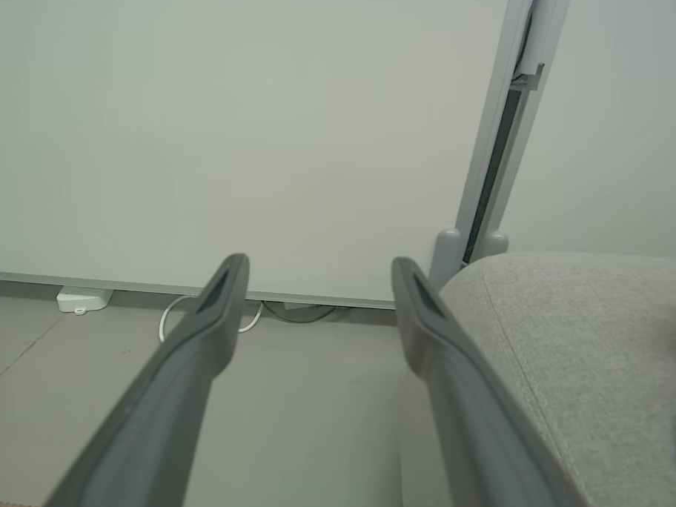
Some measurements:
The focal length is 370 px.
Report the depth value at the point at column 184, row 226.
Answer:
24.8 in or so.
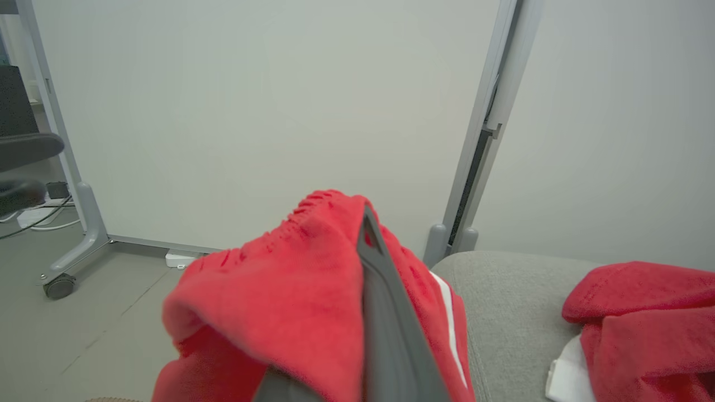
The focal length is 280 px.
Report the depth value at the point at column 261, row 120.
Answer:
23.8 in or so.
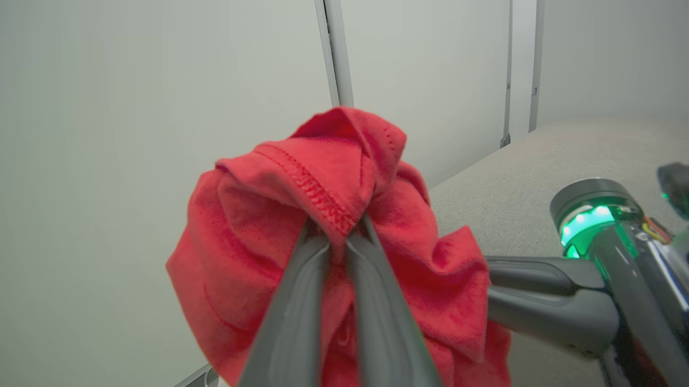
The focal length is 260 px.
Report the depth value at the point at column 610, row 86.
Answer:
41.4 in or so.
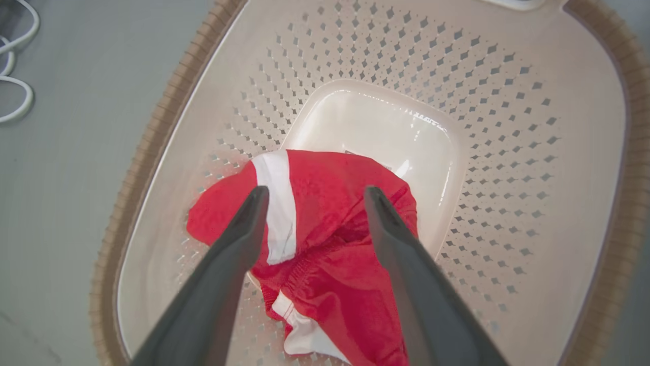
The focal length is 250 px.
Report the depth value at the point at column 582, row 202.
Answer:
4.7 in or so.
